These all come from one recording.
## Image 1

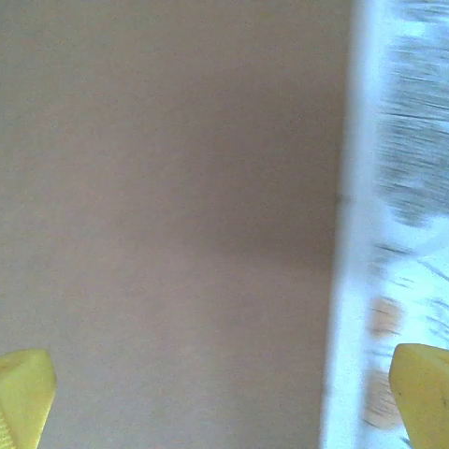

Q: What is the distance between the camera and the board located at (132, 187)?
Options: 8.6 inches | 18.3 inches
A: 8.6 inches
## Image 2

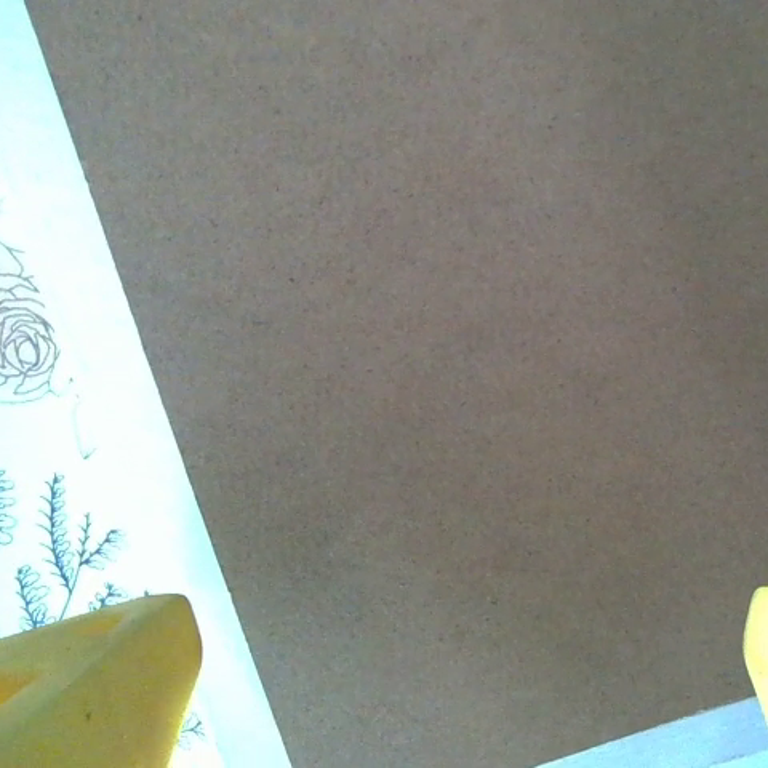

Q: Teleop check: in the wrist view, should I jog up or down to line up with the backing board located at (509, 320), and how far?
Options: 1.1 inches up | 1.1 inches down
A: 1.1 inches up
